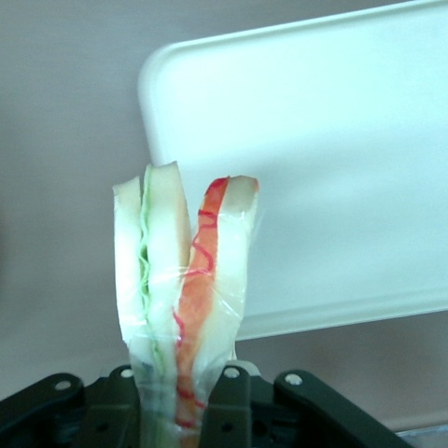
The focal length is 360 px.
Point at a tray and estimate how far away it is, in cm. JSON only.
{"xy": [358, 168], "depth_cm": 30.9}
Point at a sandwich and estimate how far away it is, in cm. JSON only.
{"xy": [182, 281], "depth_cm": 11.9}
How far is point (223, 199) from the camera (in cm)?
13.0
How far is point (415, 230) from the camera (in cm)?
32.7
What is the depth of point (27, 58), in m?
0.282
